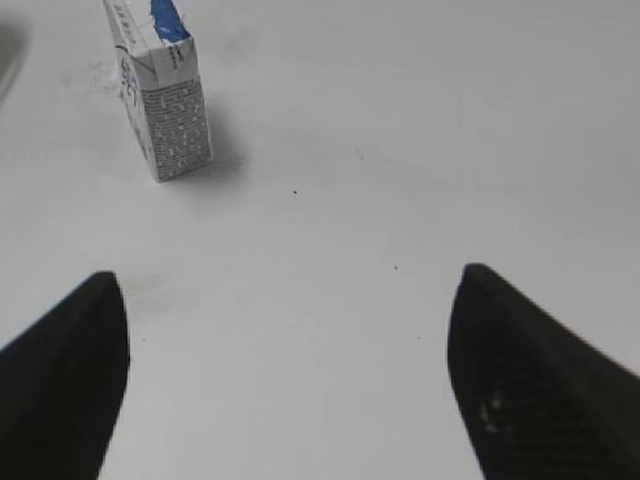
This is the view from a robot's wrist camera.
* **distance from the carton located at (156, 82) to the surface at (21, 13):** 23 centimeters.
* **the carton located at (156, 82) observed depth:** 33 centimeters.
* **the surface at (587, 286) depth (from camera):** 37 centimeters.
